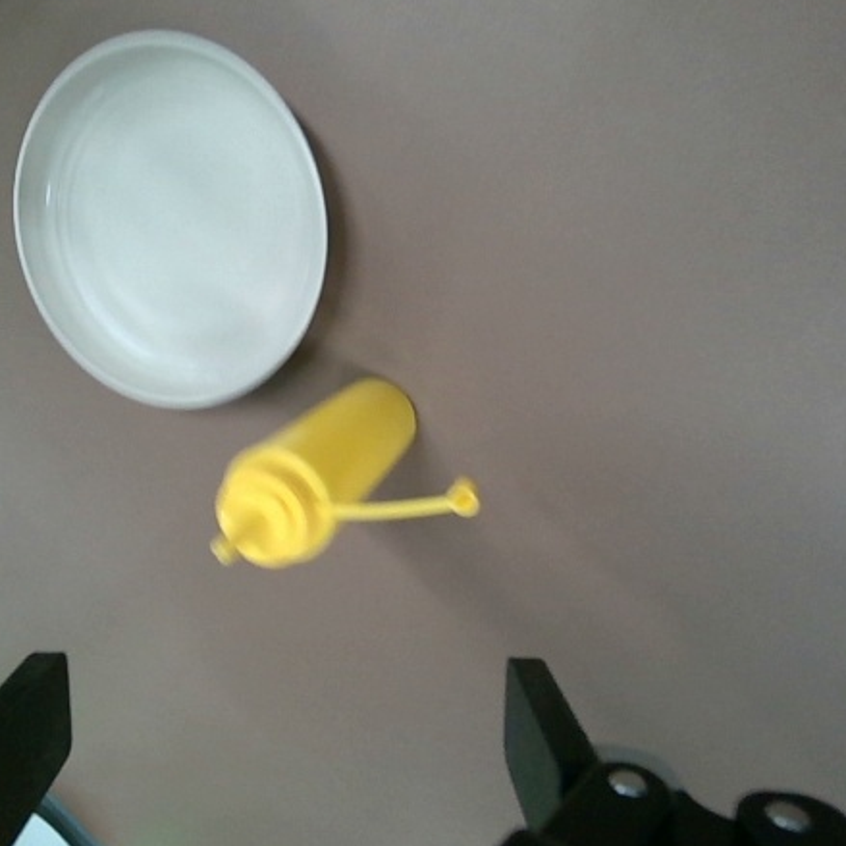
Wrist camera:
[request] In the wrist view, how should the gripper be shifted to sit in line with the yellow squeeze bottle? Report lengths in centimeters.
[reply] Left 0.7 cm and up 1.4 cm.
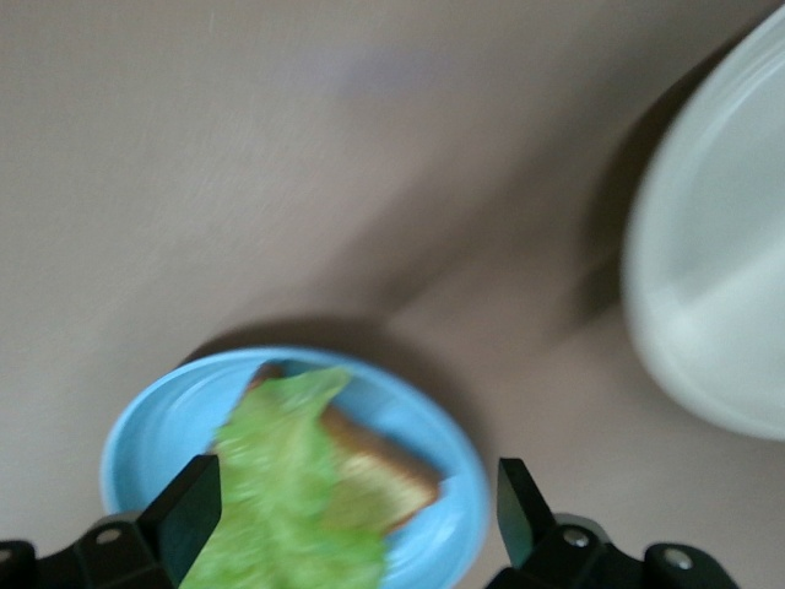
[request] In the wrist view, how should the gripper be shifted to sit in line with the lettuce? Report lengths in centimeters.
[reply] Left 5.1 cm and down 7.2 cm.
